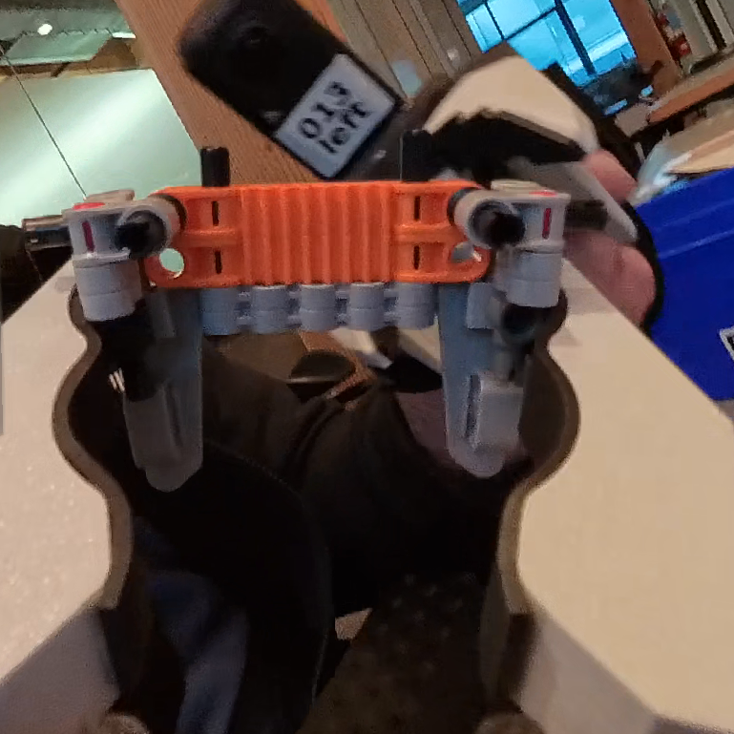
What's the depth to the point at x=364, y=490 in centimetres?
Approximately 41cm

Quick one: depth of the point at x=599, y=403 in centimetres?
Approximately 10cm

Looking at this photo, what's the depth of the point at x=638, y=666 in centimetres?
Approximately 7cm

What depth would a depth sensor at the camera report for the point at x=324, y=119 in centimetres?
Approximately 29cm

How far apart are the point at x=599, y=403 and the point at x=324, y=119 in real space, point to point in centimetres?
Approximately 22cm

